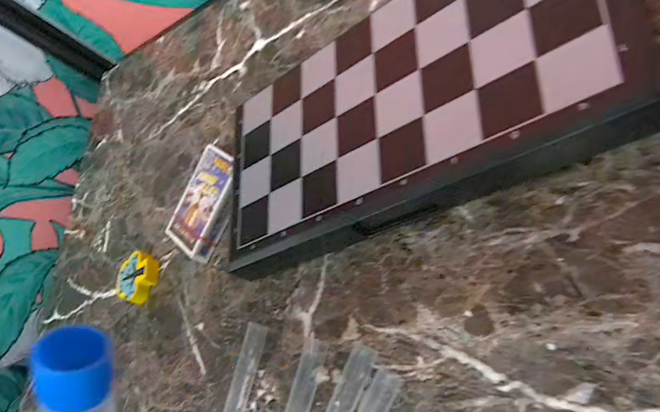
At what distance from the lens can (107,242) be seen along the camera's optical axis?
61.3cm

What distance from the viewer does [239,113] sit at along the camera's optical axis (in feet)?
1.546

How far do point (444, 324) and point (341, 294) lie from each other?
79mm

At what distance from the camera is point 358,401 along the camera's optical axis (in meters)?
0.325

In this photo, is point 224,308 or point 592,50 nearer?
point 592,50

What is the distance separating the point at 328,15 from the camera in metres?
0.484

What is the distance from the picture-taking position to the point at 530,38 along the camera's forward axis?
31.5 centimetres

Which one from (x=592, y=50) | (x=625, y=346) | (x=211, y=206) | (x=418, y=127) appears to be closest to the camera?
(x=625, y=346)

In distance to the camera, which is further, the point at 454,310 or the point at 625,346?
the point at 454,310

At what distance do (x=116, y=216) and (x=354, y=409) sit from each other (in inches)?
16.30

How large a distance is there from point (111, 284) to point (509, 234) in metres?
0.437

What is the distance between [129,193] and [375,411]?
0.418m

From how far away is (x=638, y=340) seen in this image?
0.256 m

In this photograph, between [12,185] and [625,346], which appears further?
[12,185]

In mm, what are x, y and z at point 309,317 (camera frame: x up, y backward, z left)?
(-76, -378, 16)

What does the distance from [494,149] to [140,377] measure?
0.367 metres

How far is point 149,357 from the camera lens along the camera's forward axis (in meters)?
0.483

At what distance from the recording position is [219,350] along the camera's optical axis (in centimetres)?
42.4

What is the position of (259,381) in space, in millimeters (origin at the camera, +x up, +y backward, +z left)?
(-123, -385, 54)

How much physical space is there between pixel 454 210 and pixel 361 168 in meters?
0.063

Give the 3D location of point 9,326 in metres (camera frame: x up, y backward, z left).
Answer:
(-0.153, -0.676, 0.440)

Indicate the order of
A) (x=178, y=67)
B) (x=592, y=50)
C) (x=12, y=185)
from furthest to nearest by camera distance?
(x=12, y=185), (x=178, y=67), (x=592, y=50)

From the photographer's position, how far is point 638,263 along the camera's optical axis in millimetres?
268
